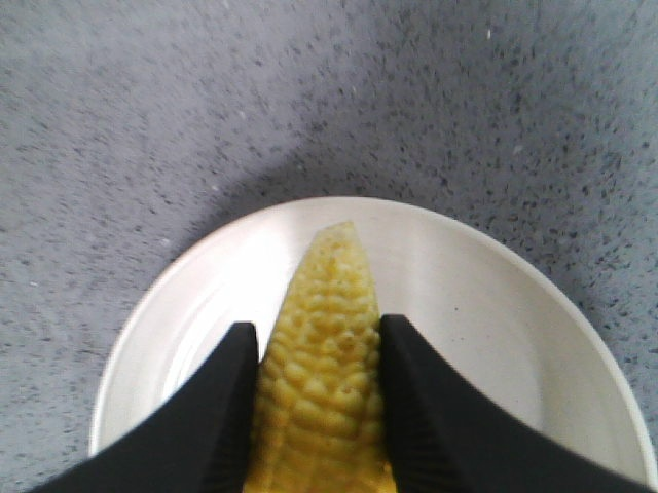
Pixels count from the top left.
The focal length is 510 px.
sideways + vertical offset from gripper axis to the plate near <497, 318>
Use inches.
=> 2 inches to the right, 1 inch down
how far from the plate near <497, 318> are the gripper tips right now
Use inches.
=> around 3 inches
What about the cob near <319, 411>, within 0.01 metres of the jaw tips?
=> no
